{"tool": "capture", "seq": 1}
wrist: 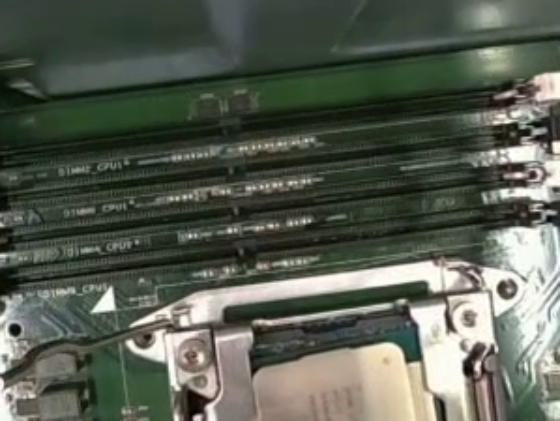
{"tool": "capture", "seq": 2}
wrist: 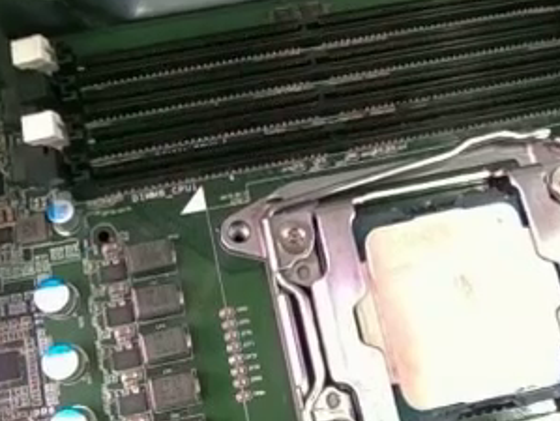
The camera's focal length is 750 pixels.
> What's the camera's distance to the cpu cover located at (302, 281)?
0.176 metres
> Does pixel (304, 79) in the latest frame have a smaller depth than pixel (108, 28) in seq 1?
No
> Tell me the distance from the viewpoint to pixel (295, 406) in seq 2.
0.171 metres
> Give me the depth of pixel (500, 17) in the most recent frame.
0.201 metres
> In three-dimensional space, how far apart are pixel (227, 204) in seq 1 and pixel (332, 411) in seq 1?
0.057 metres
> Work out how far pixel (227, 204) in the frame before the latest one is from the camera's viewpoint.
0.188 metres
